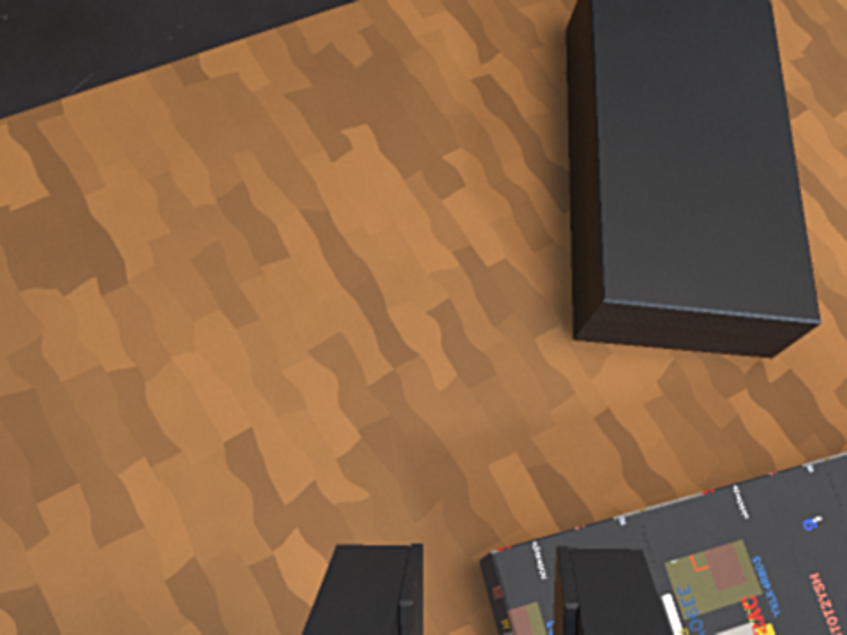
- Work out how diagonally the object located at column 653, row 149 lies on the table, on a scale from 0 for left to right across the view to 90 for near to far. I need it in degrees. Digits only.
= 87
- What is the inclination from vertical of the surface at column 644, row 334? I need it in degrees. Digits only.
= 0
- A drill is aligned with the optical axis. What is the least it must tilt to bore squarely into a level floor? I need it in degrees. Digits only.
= 24
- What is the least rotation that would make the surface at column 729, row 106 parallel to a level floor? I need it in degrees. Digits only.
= 0
